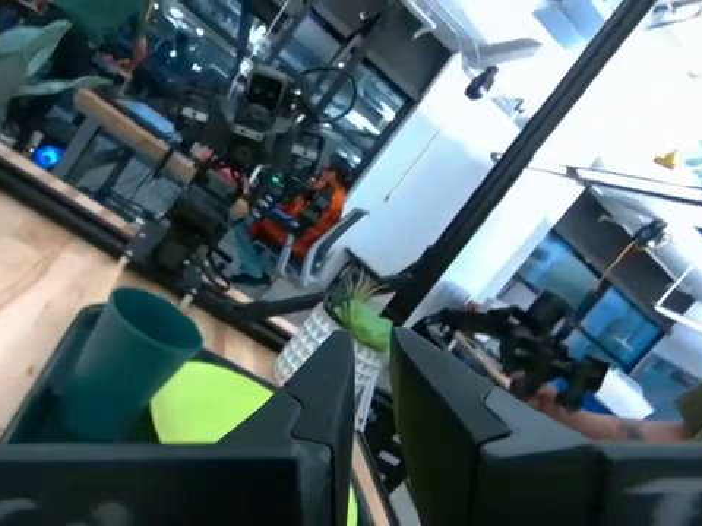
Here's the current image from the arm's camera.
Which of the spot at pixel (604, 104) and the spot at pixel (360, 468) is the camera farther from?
The more distant is the spot at pixel (604, 104).
